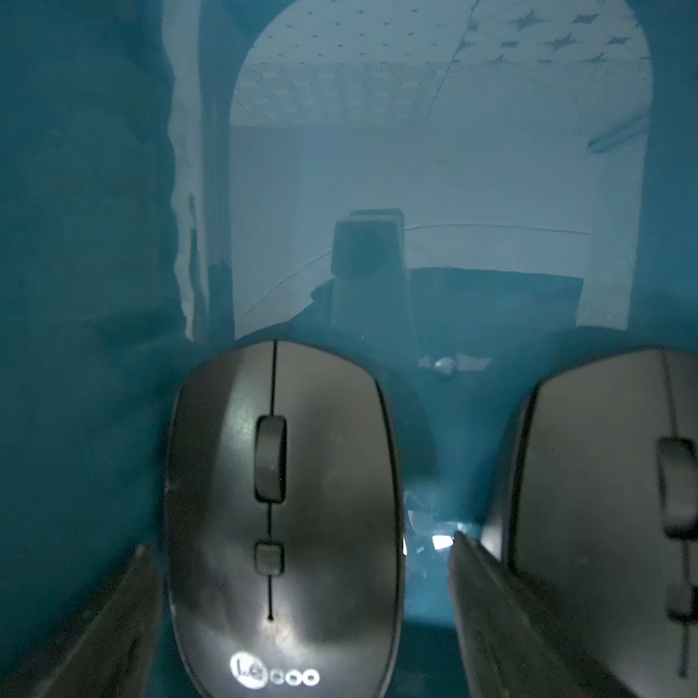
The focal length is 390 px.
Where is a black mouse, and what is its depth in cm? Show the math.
Location: (282, 481)
Edge pixels: (164, 519), (402, 519)
Apparent size = 402 - 164 = 238 px
Physical size ≈ 5.3 cm
Depth = focal length · physical size / apparent size = 390 · 5.3 / 238 = 8.7 cm
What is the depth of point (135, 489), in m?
0.09
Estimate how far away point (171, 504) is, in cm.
8.9
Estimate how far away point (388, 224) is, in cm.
9.3
